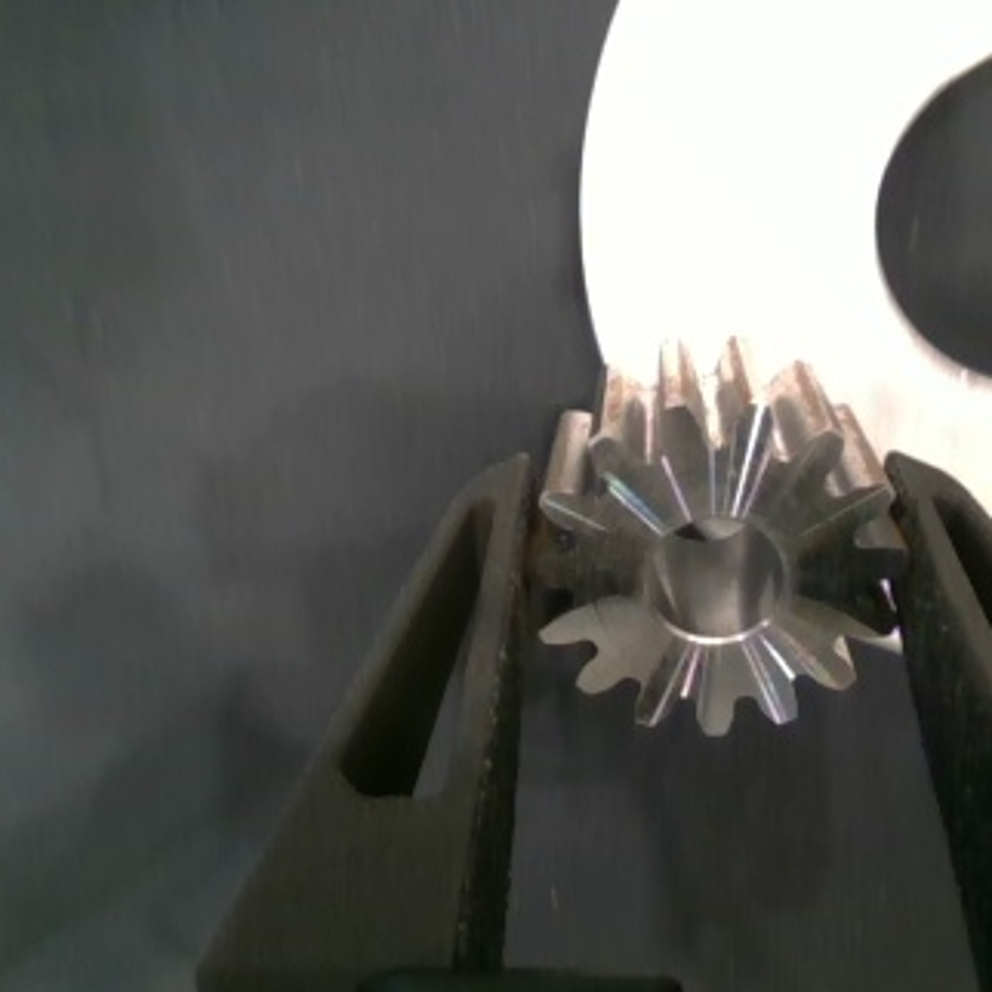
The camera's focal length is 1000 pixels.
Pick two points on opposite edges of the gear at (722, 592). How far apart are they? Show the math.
Physical size ≈ 4.5 cm
Edges: (722, 355), (722, 734)
Apparent size = 734 - 355 = 379 px
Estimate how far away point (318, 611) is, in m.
0.191
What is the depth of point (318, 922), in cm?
6.8
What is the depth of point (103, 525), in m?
0.194
